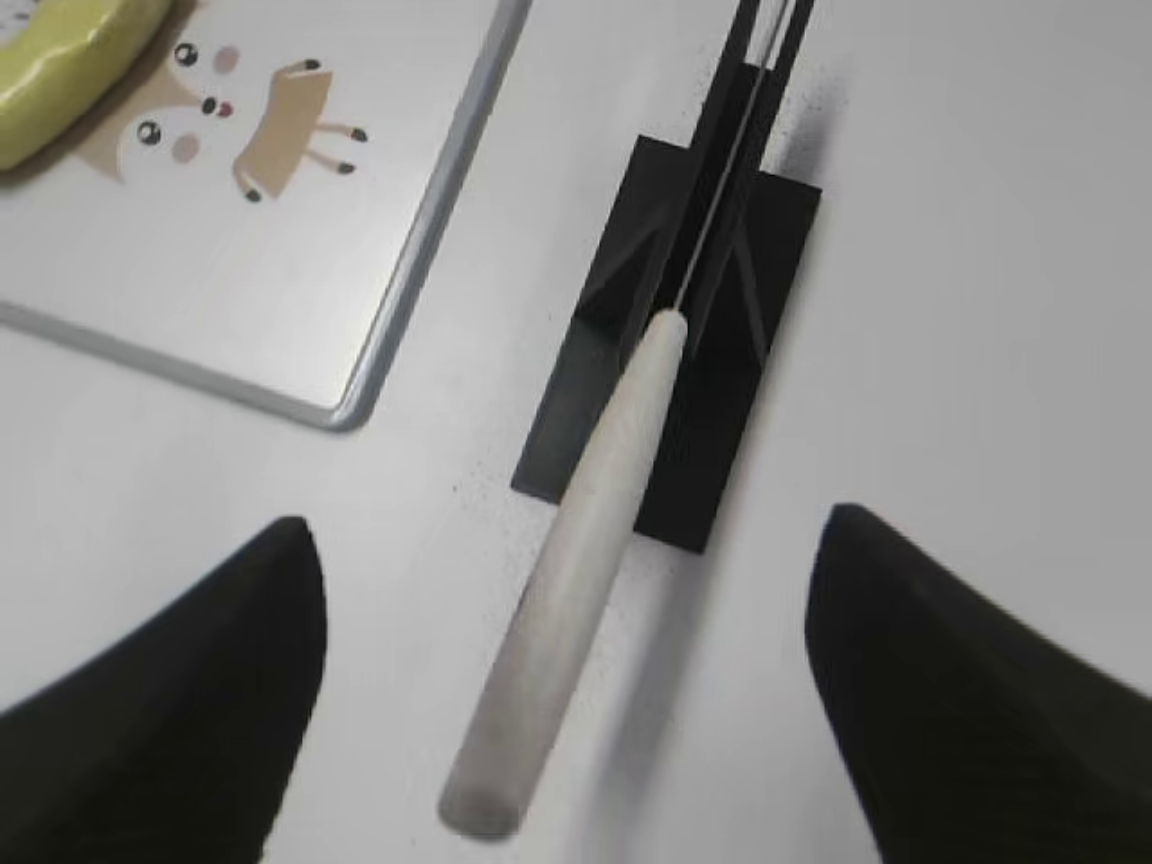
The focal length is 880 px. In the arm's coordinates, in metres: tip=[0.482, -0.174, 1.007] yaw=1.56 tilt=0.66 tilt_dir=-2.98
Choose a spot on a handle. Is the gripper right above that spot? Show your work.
Handle: at (576, 596)
Where the gripper would land: (610, 590)
Gap right in the image: about -0.007 m
Gap up in the image: about -0.001 m
Image right, in the arm's axes = (cos(yaw), sin(yaw)) = (cos(1.56), sin(1.56)) = (0.011, 1.000)
Image up, in the arm's axes = (-sin(yaw), cos(yaw)) = (-1.000, 0.011)
Move = gap right * image right + gap up * image up = -0.007 * (0.011, 1.000) + (-0.001) * (-1.000, 0.011) = (0.001, -0.007) m
Goal = tip + move = (0.482, -0.174) + (0.001, -0.007) = (0.483, -0.181) m
Distance to move = sqrt(0.001^2 + (-0.007)^2) = 0.007 m
Lined up (within 0.02 m)? 0.007 < 0.02, so yes
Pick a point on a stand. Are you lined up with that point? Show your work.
Stand: at (720, 270)
Where the gripper would land: (610, 590)
Gap right in the image: about 0.028 m
Gap up in the image: about 0.079 m
Image right, in the arm's axes = (cos(yaw), sin(yaw)) = (cos(1.56), sin(1.56)) = (0.011, 1.000)
Image up, in the arm's axes = (-sin(yaw), cos(yaw)) = (-1.000, 0.011)
Move = gap right * image right + gap up * image up = 0.028 * (0.011, 1.000) + 0.079 * (-1.000, 0.011) = (-0.079, 0.029) m
Goal = tip + move = (0.482, -0.174) + (-0.079, 0.029) = (0.403, -0.145) m
Distance to move = sqrt((-0.079)^2 + 0.029^2) = 0.084 m
Lined up (within 0.02 m)? 0.084 >= 0.02, so no
